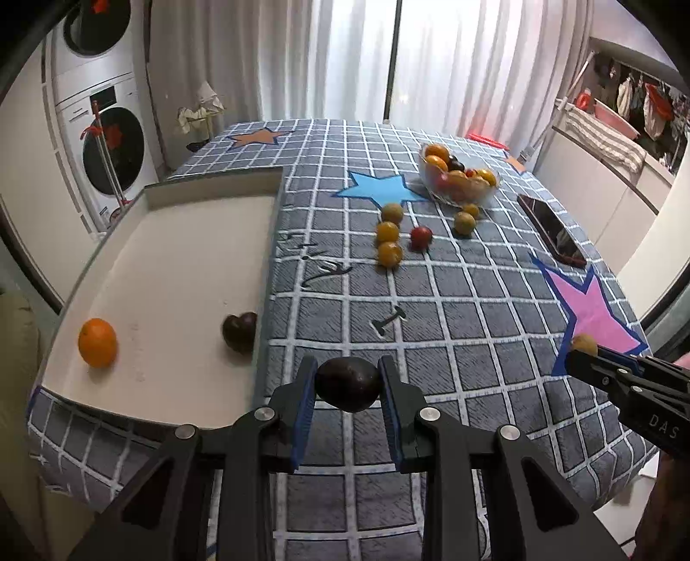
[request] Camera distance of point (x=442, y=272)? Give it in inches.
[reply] Around 9.4 in
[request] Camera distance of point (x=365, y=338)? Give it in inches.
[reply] Around 7.5 in
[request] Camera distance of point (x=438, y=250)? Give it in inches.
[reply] Around 10.2 in
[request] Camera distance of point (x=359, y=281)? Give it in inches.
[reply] Around 8.8 in
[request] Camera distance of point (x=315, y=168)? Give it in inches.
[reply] Around 14.2 in
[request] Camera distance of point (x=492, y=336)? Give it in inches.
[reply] Around 7.7 in
